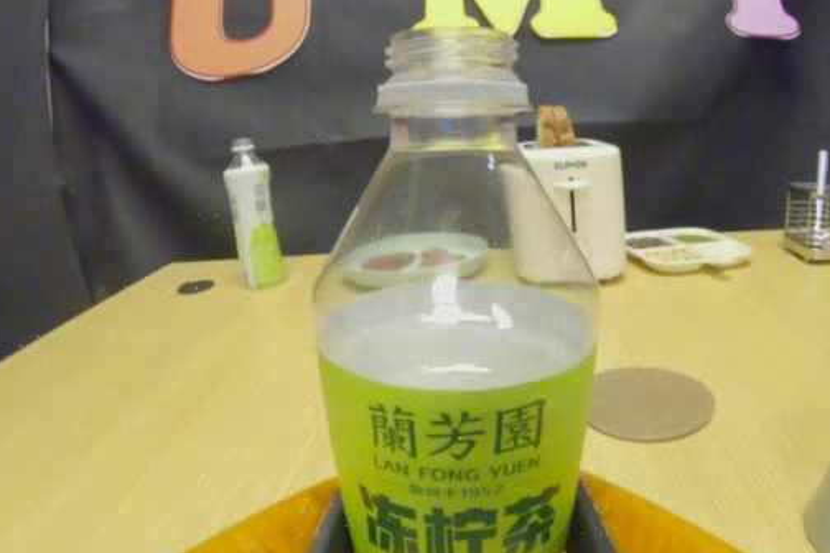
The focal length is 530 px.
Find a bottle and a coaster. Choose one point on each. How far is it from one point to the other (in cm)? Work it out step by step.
Bottle: at (453, 315), depth ≈ 9.0 cm
Coaster: at (651, 405), depth ≈ 30.8 cm
Gap across the image ≈ 15.3 cm
Depth gap = 30.8 - 9.0 = 21.8 cm
Total distance = √(gap across the image² + depth gap²) = √(15.3² + 21.8²) = 26.6 cm
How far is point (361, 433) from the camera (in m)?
0.095
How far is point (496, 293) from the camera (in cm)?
9.2
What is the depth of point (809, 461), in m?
0.221
